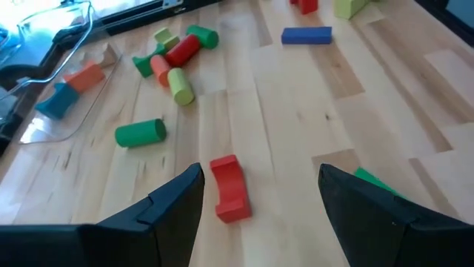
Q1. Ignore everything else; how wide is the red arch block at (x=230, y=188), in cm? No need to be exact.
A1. approx. 3cm

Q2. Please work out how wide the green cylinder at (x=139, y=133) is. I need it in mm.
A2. approx. 31mm

